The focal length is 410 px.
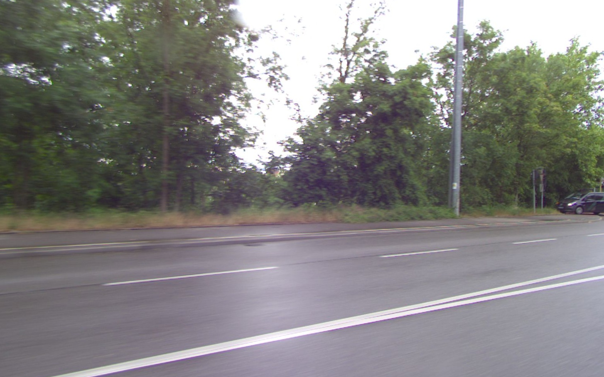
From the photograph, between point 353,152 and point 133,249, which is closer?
point 133,249

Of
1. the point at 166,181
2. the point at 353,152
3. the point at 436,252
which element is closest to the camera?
the point at 436,252

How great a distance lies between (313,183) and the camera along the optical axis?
61.4 feet

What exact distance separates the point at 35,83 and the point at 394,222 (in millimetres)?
13303

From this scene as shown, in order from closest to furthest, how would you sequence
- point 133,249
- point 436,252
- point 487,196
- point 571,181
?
point 133,249, point 436,252, point 487,196, point 571,181

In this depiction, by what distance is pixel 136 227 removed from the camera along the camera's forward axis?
471 inches

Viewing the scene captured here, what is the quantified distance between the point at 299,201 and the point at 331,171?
2064 mm

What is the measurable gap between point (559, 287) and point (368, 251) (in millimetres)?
4081

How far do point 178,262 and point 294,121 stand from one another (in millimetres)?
13929

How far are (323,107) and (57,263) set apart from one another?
17.8 meters

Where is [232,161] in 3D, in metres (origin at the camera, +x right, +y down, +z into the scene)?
(-2.98, -1.10, 17.46)

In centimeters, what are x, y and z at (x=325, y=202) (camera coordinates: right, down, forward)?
(104, 61, 1849)

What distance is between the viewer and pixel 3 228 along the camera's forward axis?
10427 millimetres

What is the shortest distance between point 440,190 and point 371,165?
22.1 feet

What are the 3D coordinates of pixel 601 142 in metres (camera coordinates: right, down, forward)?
(28.20, -4.20, 39.60)

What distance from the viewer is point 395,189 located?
2175 cm

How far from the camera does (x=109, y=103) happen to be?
1392cm

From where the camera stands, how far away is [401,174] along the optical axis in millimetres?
21671

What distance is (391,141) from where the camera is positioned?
19409mm

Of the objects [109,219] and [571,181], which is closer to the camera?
[109,219]

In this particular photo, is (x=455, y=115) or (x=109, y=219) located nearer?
(x=109, y=219)

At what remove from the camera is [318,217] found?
54.5ft

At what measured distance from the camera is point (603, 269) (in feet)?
27.2
